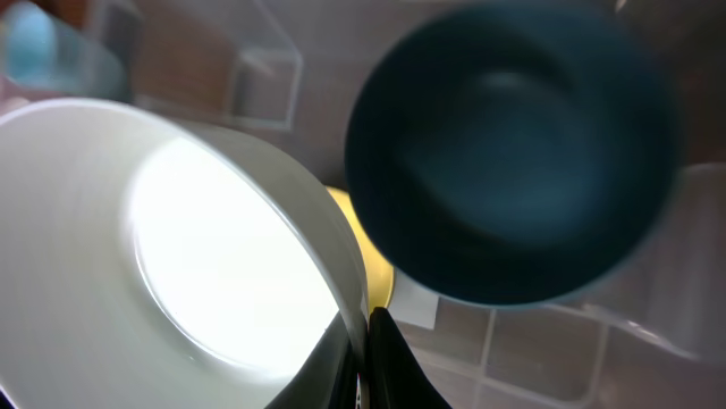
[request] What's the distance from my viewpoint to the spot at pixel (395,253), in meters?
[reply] The camera is 0.215 m from the spot at pixel (395,253).
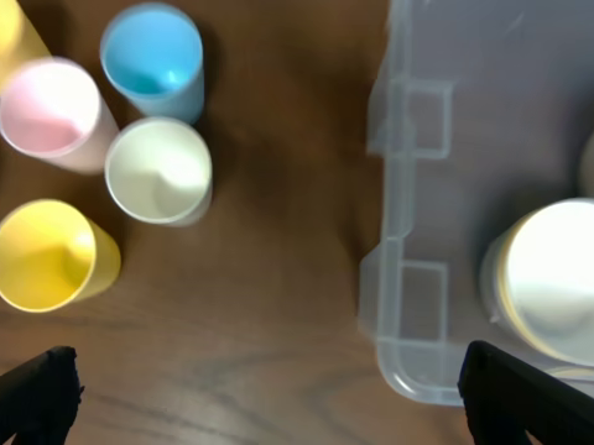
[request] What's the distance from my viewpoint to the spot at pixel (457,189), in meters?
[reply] The camera is 0.388 m from the spot at pixel (457,189).
